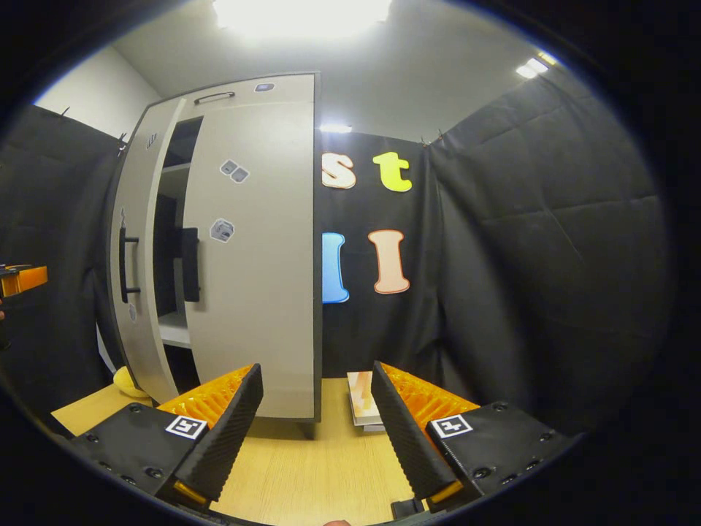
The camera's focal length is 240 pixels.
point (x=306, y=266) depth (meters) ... 0.406
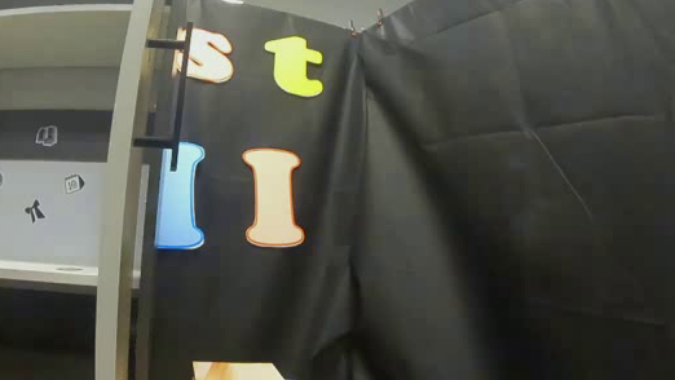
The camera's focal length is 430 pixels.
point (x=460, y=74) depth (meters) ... 1.030
